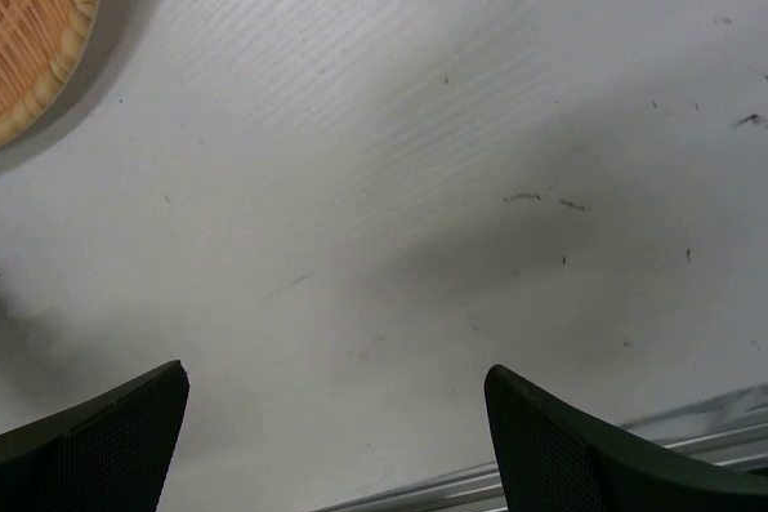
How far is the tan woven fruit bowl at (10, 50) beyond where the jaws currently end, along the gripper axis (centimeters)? Roughly 14.1 centimeters ahead of the tips.
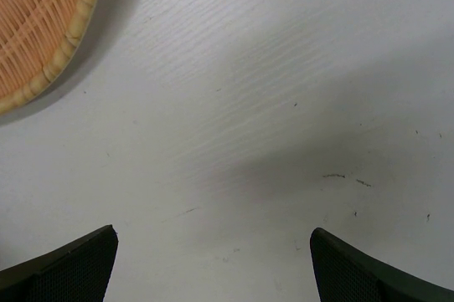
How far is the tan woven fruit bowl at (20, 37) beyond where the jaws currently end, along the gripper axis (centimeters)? Roughly 12.7 centimeters ahead of the tips.
